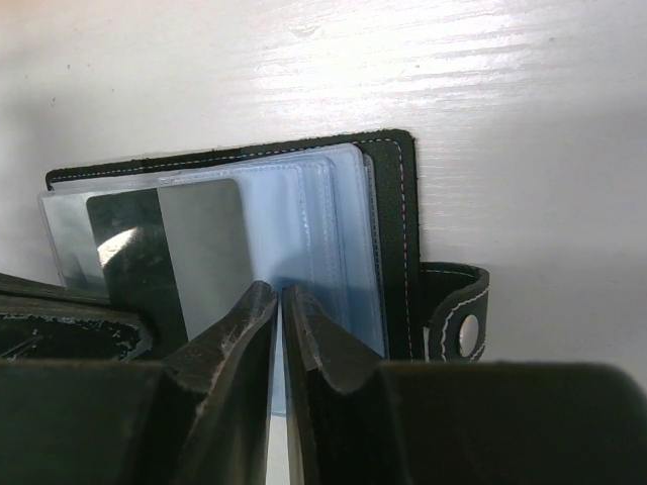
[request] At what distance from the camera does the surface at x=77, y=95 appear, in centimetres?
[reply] Its depth is about 17.4 cm.
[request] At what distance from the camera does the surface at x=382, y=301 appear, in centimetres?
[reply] Its depth is about 13.8 cm.
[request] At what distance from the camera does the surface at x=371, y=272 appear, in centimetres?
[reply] Its depth is about 13.6 cm.
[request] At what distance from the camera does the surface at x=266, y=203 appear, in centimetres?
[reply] Its depth is about 14.2 cm.
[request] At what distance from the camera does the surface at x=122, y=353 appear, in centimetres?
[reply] Its depth is about 15.9 cm.
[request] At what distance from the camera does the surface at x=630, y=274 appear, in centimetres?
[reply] Its depth is about 11.9 cm.
